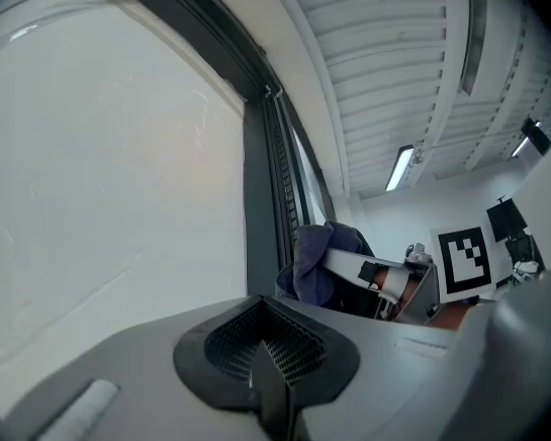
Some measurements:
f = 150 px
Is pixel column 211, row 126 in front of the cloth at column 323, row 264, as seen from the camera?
nope
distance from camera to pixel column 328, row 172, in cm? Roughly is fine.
220
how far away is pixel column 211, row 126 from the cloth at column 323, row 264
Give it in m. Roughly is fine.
0.27
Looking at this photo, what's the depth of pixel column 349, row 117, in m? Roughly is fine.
1.58
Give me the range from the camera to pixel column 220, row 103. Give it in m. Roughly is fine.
0.27
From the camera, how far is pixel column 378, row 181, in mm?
2890
